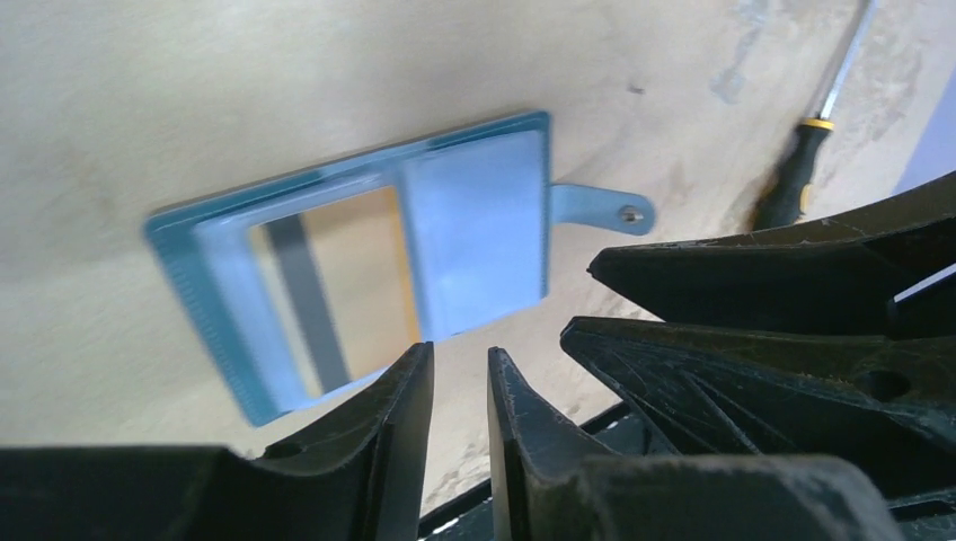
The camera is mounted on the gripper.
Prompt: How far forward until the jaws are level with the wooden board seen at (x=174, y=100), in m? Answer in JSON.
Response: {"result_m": 0.052}

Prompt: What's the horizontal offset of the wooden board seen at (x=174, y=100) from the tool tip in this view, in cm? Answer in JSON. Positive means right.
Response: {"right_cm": -8.4}

